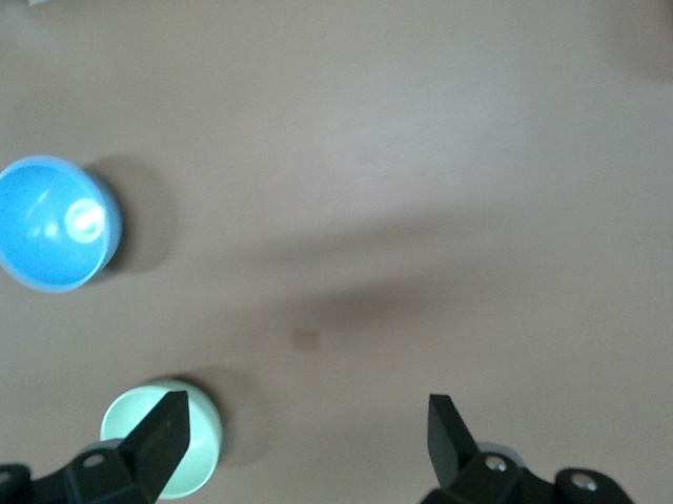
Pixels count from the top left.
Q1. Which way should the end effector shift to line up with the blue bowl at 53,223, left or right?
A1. left

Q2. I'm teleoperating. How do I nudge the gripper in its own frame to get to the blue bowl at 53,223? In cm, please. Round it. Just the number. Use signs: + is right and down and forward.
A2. [-30, -6, 29]

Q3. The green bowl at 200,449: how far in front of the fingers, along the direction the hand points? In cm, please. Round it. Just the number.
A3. 29

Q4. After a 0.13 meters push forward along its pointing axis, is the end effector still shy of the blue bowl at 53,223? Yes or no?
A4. Yes

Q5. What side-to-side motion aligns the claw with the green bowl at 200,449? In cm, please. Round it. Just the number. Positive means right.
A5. -15

